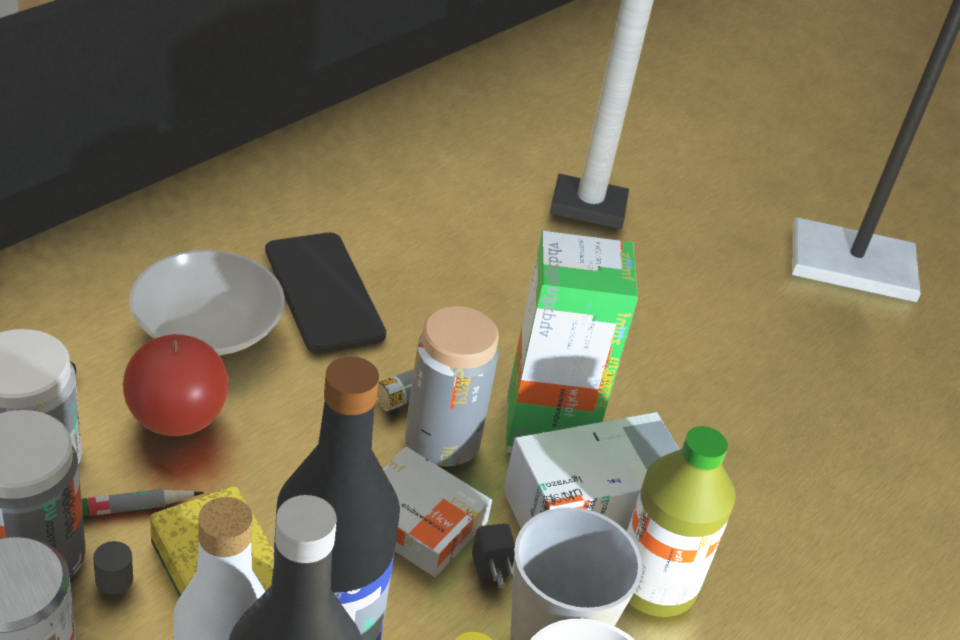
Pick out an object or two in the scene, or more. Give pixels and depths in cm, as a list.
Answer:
- bowl (208, 299): 123.2 cm
- cap (113, 567): 97.7 cm

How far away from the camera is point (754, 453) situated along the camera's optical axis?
46.77 inches

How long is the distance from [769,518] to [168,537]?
0.488 metres

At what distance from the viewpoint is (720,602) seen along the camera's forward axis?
1063 mm

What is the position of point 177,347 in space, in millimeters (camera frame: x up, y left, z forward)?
(-22, 239, 1079)

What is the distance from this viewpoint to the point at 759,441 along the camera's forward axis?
120.0 cm

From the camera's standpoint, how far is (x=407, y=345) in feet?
4.032

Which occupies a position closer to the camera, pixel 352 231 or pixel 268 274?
pixel 268 274

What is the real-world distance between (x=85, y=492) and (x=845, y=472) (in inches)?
25.05

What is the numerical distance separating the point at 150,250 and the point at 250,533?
0.566 meters

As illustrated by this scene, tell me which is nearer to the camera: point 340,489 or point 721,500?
point 340,489

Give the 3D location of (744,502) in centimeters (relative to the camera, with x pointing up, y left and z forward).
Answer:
(-15.3, -22.2, 114.4)

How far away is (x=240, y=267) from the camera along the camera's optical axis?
1.240 m

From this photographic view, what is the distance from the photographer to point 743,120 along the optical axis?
5.205 feet

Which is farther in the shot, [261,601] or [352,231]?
[352,231]

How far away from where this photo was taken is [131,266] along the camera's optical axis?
1.257 m

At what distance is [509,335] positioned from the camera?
1257 millimetres

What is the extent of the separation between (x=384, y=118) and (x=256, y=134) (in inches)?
6.98
